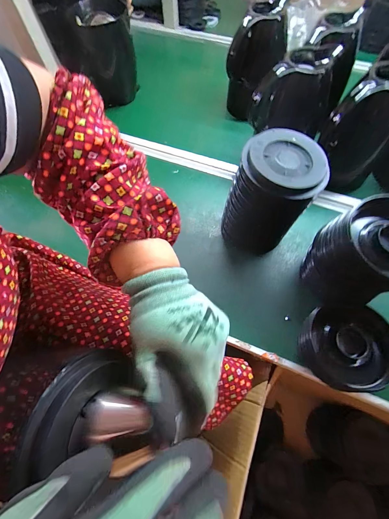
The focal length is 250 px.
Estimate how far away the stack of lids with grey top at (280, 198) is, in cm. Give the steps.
Opposite edges: (296, 131), (257, 254)
Actual span ≈ 22.0 cm
Span in the image = √((296 − 257)² + (254 − 131)²) = 129 px
Distance = focal length × actual span / span in the image = 250 × 22.0 / 129 = 42.6 cm
